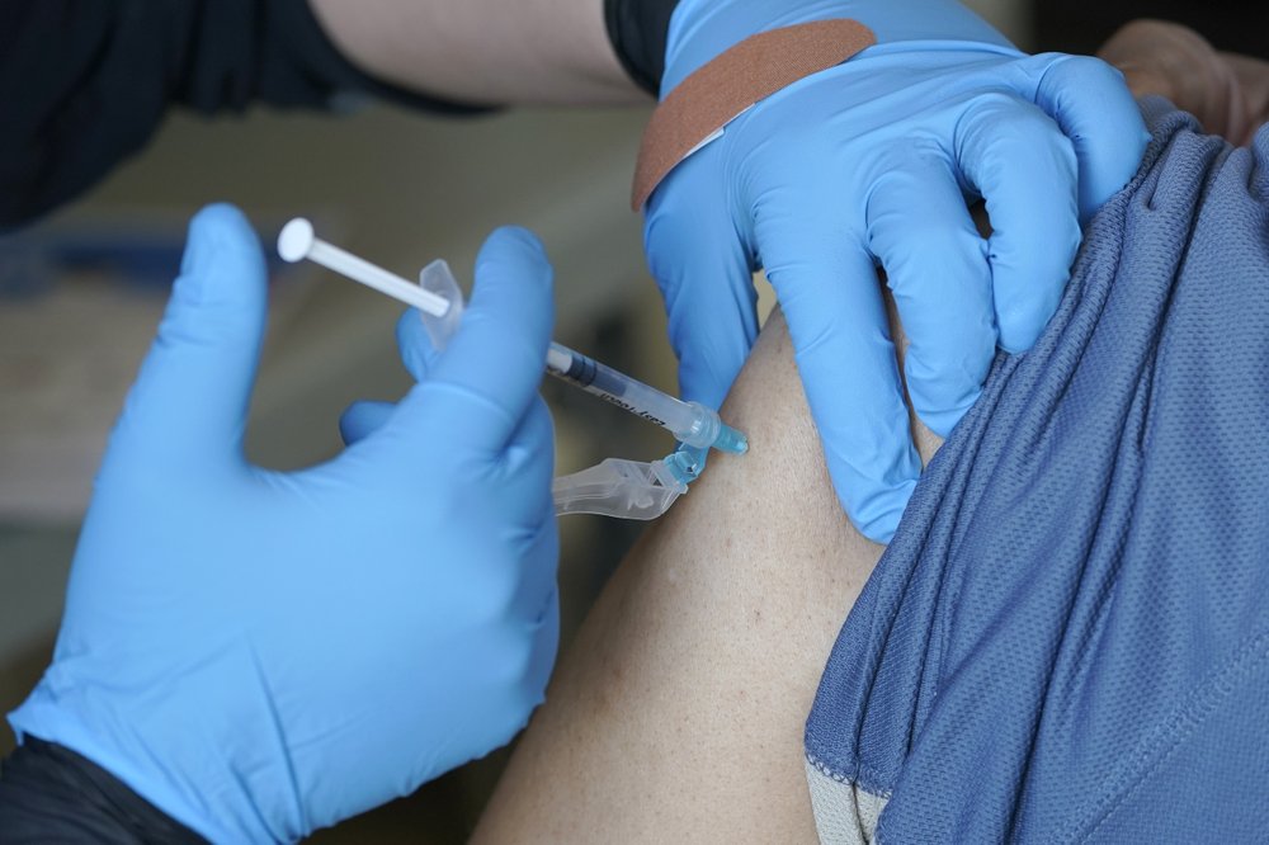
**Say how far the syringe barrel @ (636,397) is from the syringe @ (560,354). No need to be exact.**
Looks like 2 centimeters.

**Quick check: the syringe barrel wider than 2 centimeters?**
No

